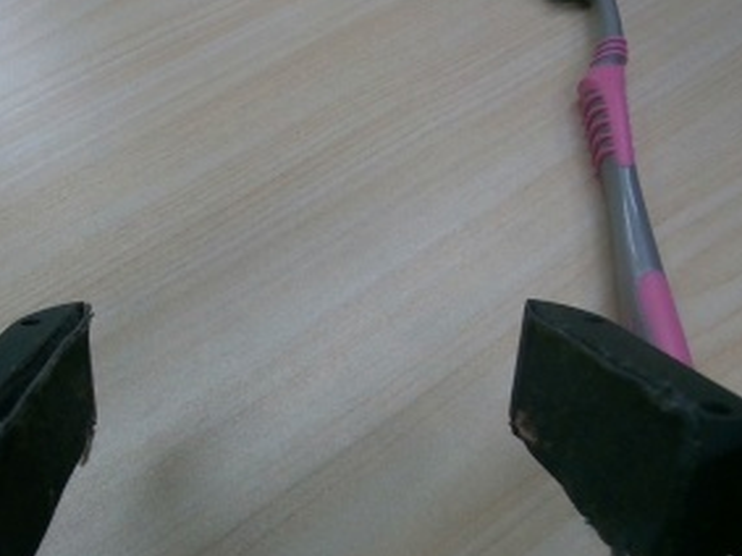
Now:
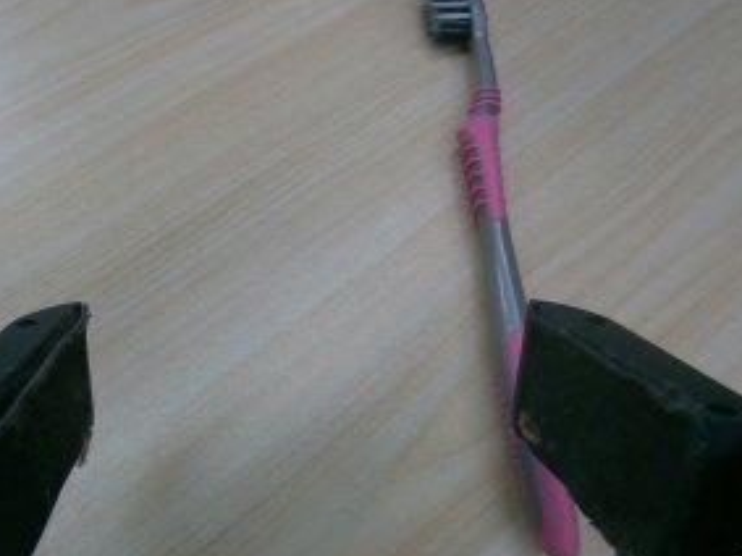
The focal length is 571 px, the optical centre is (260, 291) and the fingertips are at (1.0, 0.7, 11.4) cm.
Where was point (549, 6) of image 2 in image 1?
out of view
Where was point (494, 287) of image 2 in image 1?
[621, 234]
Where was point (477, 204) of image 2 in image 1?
[602, 152]
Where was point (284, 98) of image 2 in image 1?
[394, 51]
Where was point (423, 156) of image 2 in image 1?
[540, 107]
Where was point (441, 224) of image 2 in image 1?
[560, 173]
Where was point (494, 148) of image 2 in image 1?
[621, 96]
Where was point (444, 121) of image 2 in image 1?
[563, 74]
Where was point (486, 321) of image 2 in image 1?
[610, 267]
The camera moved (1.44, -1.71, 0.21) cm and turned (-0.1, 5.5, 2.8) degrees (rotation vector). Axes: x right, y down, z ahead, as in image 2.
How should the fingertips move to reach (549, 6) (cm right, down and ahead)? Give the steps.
Match in image 1: out of view, so can't triangulate
Depth ≈ 20.3 cm
Right of the camera ≈ 10.4 cm
Down from the camera ≈ -10.3 cm
From the fingertips = (right, down, depth) - fingertips = (10.4, -10.3, 20.3) - (1.0, 0.7, 11.4) = (9.4, -11.0, 8.9) cm
If I closed now, would that point be between the fingertips? no
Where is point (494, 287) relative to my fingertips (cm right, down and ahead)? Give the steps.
Match in image 1: (621, 234)
Lens distortion: small
Without the rotation = (621, 234) rotated by (0.1, -5.5, -2.8) degrees = (546, 221)
Disparity in y = 221 - 287 = -66 px
Pixels from centre = 221 - 291 = -70 px
Depth = (focal length * move down - pixels from centre * move ahead) / disparity = (571 * (-1.71) - (-70) * 0.21) / (-66) = (-976.41 - (-14.7)) / (-66) = -961.71 / (-66) = 14.6 cm
Right of the camera = (x - centre x) * depth / focal length = (494 - 260) * 14.6 / 571 = 6.0 cm
Down from the camera = (y - centre y) * depth / focal length = (287 - 291) * 14.6 / 571 = -0.1 cm
From the fingertips = (right, down, depth) - fingertips = (6.0, -0.1, 14.6) - (1.0, 0.7, 11.4) = (5.0, -0.8, 3.2) cm
If I closed now, would that point be between the fingertips? no
